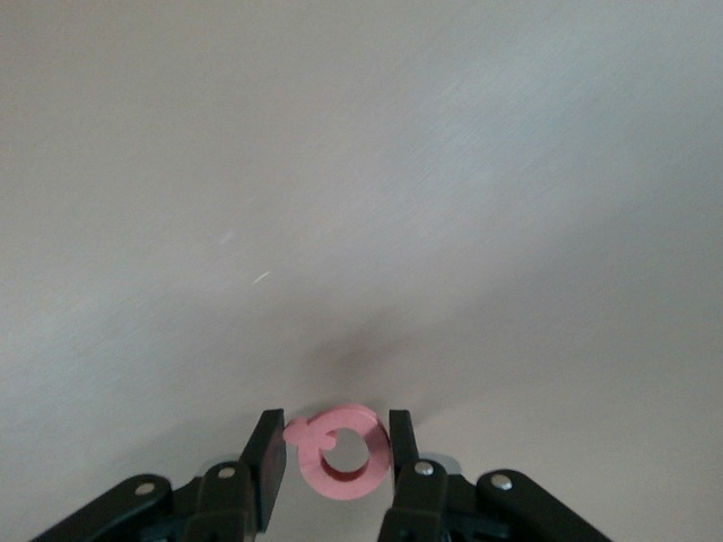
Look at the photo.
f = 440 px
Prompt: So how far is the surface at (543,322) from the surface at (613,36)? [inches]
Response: 5.0

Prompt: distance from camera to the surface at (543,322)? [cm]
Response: 19.2

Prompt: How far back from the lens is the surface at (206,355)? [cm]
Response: 18.6

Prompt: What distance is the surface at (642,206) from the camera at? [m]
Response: 0.192

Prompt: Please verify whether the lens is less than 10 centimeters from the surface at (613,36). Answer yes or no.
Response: no

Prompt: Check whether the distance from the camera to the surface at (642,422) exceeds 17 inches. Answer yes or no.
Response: no

